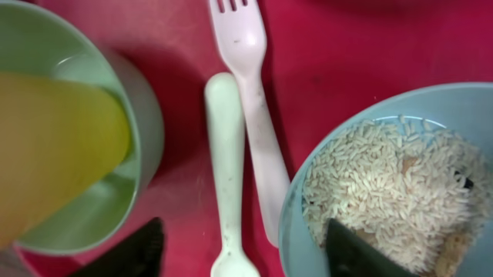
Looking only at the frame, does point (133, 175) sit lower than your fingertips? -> No.
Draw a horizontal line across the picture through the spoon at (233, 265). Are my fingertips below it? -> No.
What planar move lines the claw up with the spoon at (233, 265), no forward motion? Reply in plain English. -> Translate 0.6 cm to the left and 6.5 cm down.
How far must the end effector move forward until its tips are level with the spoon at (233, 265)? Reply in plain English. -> The spoon at (233, 265) is 3.6 cm ahead.
